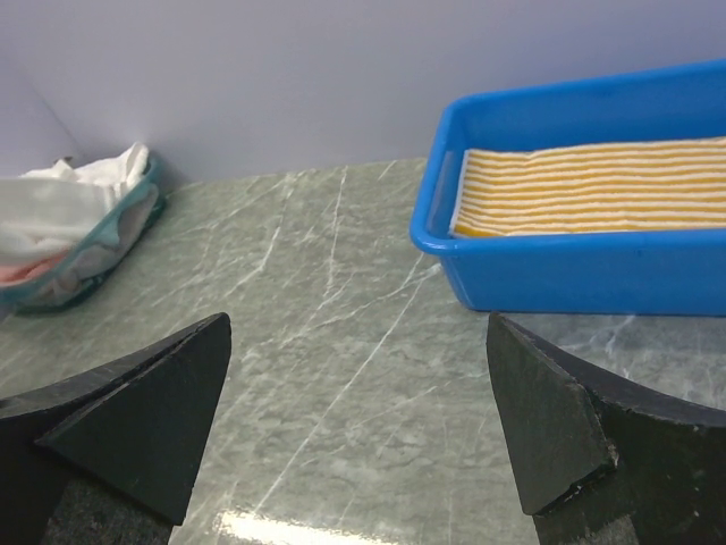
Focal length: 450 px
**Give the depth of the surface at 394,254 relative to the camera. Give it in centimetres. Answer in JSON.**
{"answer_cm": 60.5}

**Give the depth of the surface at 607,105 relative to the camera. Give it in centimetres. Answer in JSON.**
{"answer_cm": 55.2}

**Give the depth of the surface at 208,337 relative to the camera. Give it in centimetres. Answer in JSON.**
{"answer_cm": 12.9}

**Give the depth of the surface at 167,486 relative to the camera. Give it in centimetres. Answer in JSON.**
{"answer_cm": 10.4}

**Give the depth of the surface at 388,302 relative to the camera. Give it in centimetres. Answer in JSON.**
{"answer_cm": 54.6}

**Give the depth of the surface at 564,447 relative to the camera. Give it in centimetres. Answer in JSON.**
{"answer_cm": 8.8}

